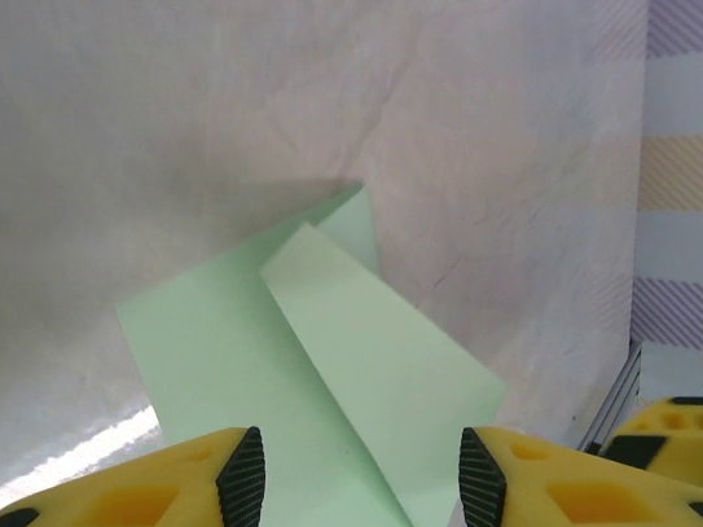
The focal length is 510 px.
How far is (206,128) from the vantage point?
13.0cm

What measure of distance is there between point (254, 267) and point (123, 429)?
53mm

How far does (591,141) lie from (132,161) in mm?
370

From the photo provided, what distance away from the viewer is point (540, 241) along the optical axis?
12.90 inches

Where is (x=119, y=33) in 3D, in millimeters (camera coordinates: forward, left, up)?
(110, 51, 50)

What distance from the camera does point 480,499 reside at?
0.262ft

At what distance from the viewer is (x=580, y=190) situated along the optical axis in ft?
1.26

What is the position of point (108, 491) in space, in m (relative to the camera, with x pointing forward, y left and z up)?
(0.068, 0.033, -0.030)

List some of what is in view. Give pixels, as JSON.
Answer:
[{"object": "paper plane", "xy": [337, 389]}]

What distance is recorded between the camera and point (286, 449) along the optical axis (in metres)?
0.17

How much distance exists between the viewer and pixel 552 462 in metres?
0.07

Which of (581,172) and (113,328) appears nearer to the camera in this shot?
(113,328)

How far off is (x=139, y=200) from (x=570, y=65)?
0.32 m

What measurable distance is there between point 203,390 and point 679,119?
0.63 metres

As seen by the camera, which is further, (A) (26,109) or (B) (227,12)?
(B) (227,12)

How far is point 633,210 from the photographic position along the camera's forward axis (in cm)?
53.7

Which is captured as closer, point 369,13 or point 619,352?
point 369,13

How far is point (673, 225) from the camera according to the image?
0.60 m
